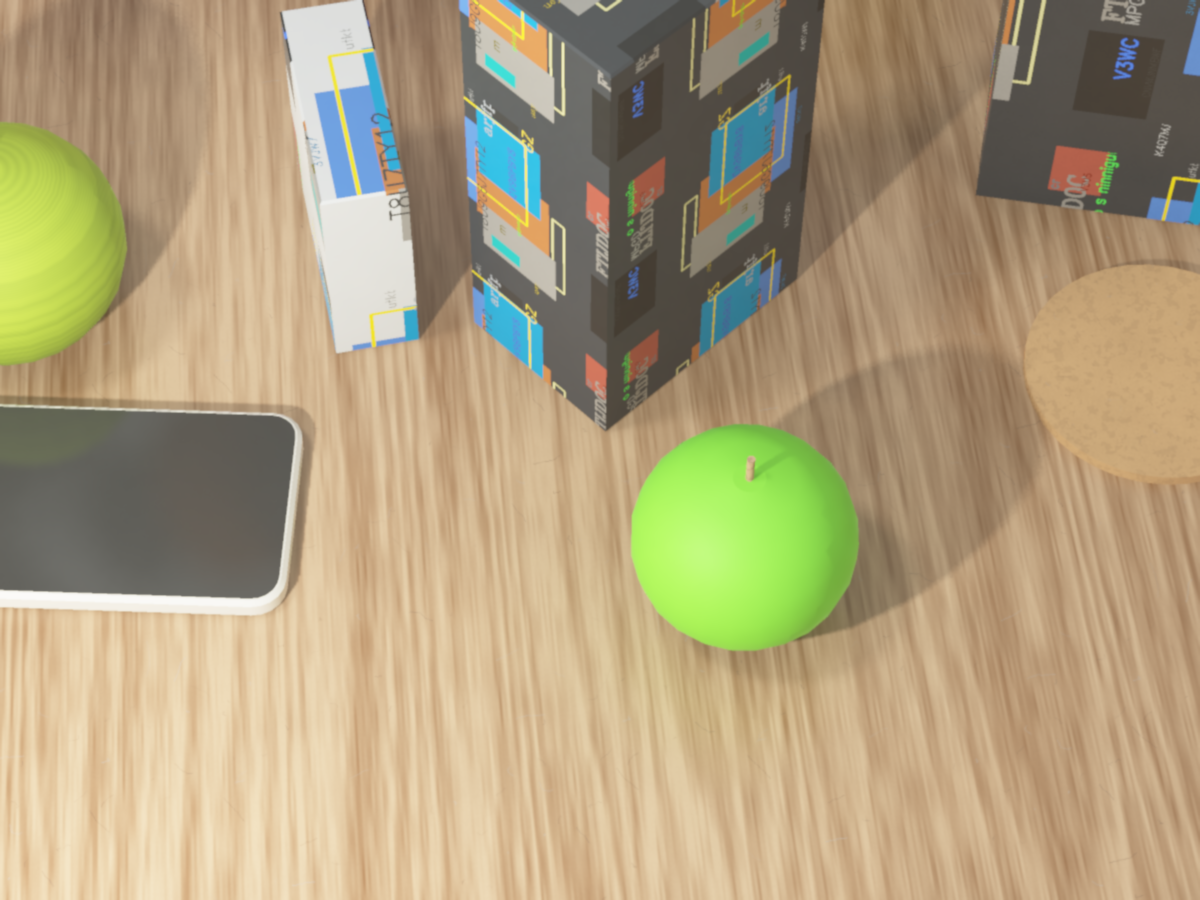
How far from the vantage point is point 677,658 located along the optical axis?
921 millimetres

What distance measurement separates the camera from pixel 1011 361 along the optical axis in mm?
988

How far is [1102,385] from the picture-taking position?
38.49 inches

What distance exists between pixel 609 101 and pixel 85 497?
23.1 centimetres

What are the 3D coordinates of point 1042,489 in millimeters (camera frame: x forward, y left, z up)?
(958, -145, -13)

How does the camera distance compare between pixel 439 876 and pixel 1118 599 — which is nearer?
pixel 439 876

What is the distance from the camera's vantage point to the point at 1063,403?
973 mm

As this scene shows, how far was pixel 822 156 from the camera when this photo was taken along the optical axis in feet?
3.410

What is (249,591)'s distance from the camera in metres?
0.924

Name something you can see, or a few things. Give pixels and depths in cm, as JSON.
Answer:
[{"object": "box", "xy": [351, 175], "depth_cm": 92.9}]

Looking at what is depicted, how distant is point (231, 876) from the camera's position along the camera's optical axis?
2.875 feet

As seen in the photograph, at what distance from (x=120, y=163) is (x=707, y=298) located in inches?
8.80

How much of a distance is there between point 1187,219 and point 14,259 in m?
0.402

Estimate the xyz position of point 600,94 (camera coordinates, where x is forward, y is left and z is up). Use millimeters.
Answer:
(837, 0, 102)

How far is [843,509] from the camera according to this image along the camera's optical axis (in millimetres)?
891

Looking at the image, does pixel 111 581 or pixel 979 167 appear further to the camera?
pixel 979 167

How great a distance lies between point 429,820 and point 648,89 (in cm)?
23.0
